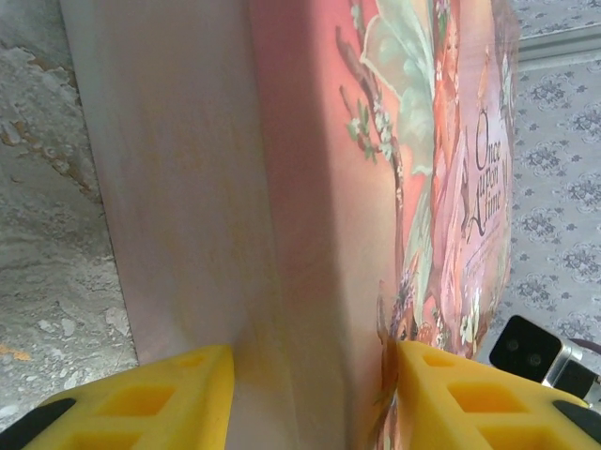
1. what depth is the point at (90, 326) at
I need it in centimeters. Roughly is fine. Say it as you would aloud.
Eleven centimetres
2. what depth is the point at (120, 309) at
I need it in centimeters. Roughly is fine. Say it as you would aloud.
Twelve centimetres
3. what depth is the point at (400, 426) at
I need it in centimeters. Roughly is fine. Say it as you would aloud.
Eight centimetres
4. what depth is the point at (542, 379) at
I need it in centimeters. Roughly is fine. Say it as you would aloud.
Twenty-four centimetres
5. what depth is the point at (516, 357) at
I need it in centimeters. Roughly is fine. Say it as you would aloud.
Twenty-five centimetres
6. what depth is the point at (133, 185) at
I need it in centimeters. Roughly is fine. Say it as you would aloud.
Ten centimetres
